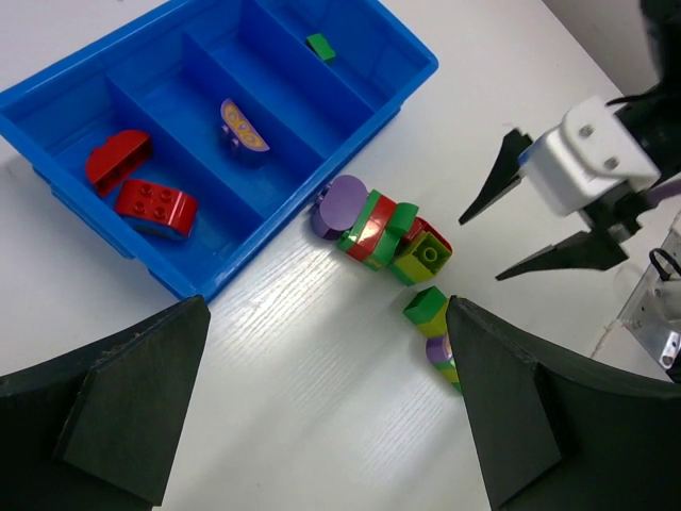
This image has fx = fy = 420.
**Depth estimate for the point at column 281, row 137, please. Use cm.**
39.1

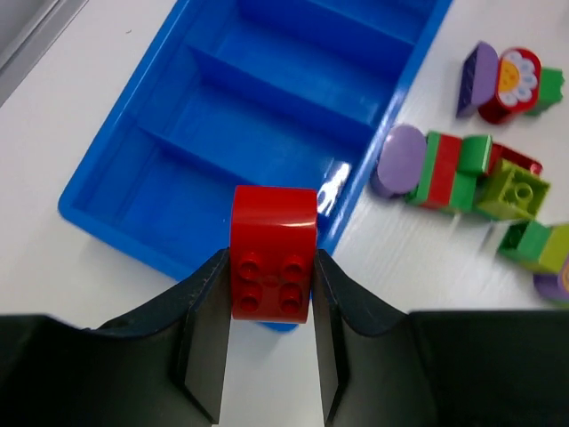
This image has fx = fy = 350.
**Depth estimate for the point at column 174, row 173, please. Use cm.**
33.8

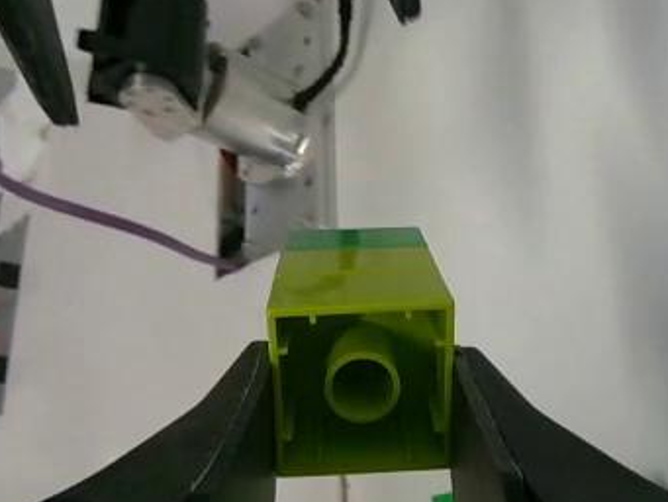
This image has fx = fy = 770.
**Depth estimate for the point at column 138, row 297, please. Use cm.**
68.5

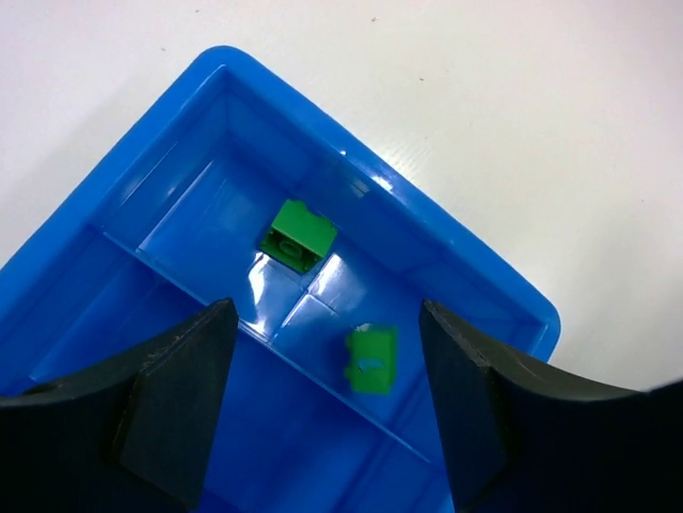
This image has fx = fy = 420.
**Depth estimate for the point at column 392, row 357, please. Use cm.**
22.4

